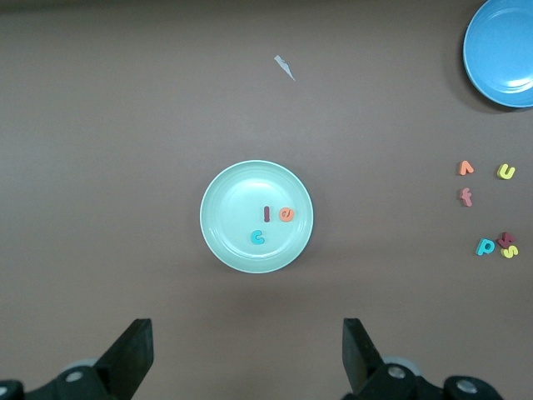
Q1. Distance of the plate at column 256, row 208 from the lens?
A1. 22.7 inches

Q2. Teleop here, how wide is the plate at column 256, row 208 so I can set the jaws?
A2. 7.7 inches

